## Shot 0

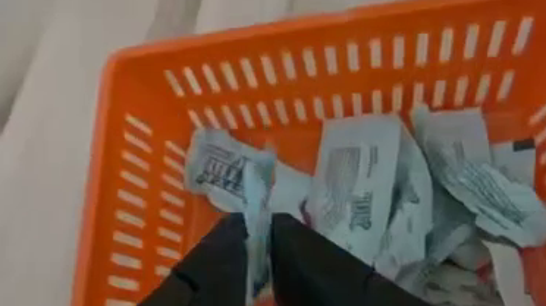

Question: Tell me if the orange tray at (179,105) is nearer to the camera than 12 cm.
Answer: no

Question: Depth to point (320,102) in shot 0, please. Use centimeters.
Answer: about 17.8 cm

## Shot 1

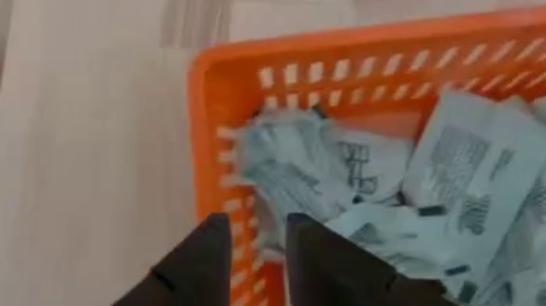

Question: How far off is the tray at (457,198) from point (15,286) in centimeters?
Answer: about 16.6 cm

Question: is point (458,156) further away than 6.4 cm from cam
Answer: yes

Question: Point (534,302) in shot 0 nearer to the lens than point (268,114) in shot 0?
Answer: yes

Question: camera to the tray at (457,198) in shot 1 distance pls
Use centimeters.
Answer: about 15.9 cm

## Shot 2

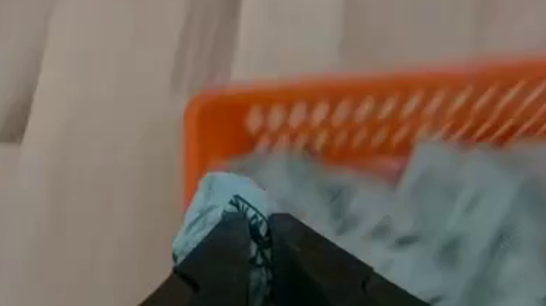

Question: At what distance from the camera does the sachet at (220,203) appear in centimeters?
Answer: about 11.2 cm

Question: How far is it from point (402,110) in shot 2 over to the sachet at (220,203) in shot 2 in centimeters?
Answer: about 7.3 cm

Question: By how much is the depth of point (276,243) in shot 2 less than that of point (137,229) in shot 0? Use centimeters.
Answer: 6.2 cm

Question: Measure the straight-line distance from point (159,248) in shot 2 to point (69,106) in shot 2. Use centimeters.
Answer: about 7.8 cm

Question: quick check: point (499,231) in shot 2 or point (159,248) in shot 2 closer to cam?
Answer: point (499,231) in shot 2

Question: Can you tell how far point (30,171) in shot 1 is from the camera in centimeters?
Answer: about 18.1 cm

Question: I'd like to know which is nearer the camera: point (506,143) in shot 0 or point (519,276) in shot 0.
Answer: point (519,276) in shot 0

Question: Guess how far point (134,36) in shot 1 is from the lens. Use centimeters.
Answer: about 18.3 cm

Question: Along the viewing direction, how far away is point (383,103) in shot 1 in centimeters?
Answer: about 16.8 cm

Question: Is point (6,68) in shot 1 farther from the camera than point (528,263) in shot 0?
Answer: yes

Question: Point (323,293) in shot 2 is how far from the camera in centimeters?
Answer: about 7.1 cm

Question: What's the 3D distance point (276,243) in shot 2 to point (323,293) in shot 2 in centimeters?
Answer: about 2.6 cm

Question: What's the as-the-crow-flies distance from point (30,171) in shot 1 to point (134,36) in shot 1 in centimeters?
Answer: about 6.9 cm

